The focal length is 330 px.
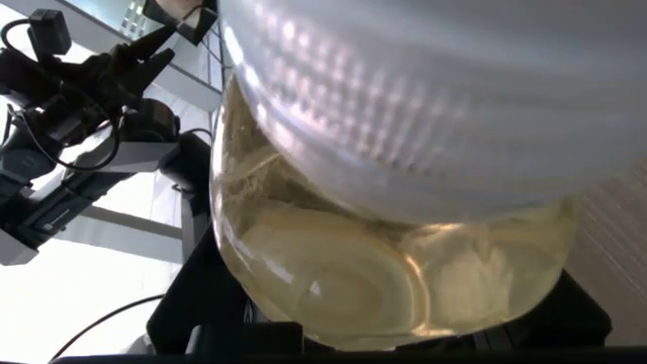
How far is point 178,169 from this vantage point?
54.5 centimetres

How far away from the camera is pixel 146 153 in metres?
0.501

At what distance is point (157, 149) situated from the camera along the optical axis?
50.8 cm

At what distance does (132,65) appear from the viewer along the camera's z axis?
1.543 feet
